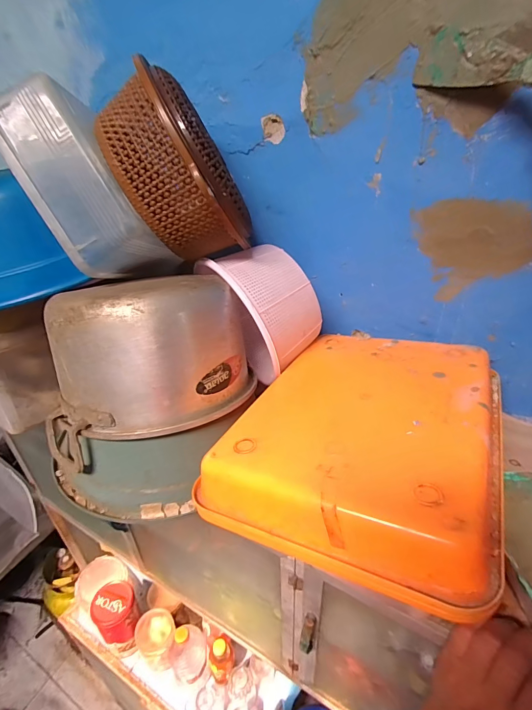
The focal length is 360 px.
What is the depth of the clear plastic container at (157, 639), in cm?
90.2
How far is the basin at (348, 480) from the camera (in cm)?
39.4
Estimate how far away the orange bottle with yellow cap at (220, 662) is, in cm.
85.1
